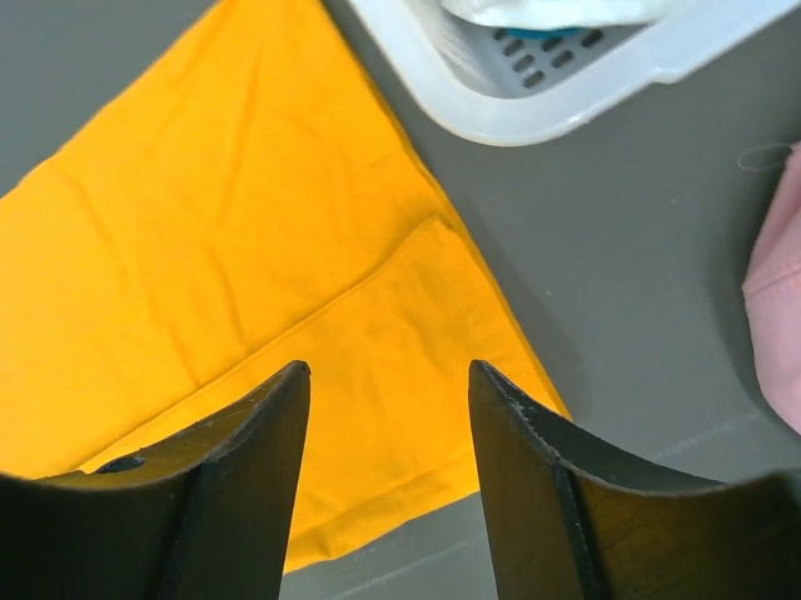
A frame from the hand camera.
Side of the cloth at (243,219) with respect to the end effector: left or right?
Left.

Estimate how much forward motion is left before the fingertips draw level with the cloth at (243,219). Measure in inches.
Approximately 5.6 inches.

